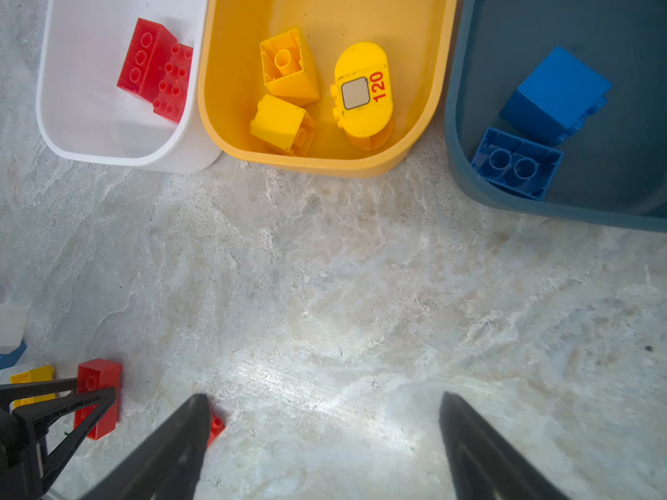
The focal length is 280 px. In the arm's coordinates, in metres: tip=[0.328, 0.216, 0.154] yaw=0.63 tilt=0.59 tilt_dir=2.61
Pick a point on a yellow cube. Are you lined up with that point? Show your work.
Yellow cube: at (283, 123)
Where the gripper would land: (366, 328)
Gap right in the image ~ -0.055 m
Gap up in the image ~ 0.149 m
Image right, in the arm's axes = (cos(yaw), sin(yaw)) = (cos(0.63), sin(0.63)) = (0.808, 0.589)
Image up, in the arm's axes = (-sin(yaw), cos(yaw)) = (-0.589, 0.808)
Move = gap right * image right + gap up * image up = -0.055 * (0.808, 0.589) + 0.149 * (-0.589, 0.808) = (-0.132, 0.088) m
Target = tip + move = (0.328, 0.216) + (-0.132, 0.088) = (0.196, 0.304) m
Length of the move = sqrt((-0.132)**2 + 0.088**2) = 0.159 m
Lined up (within 0.02 m)? 0.159 >= 0.02, so no
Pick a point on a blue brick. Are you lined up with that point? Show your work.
Blue brick: at (558, 96)
Where the gripper would land: (366, 328)
Gap right in the image ~ 0.123 m
Gap up in the image ~ 0.142 m
Image right, in the arm's axes = (cos(yaw), sin(yaw)) = (cos(0.63), sin(0.63)) = (0.808, 0.589)
Image up, in the arm's axes = (-sin(yaw), cos(yaw)) = (-0.589, 0.808)
Move = gap right * image right + gap up * image up = 0.123 * (0.808, 0.589) + 0.142 * (-0.589, 0.808) = (0.016, 0.187) m
Target = tip + move = (0.328, 0.216) + (0.016, 0.187) = (0.344, 0.403) m
Length of the move = sqrt(0.016**2 + 0.187**2) = 0.188 m
Lined up (within 0.02 m)? 0.188 >= 0.02, so no
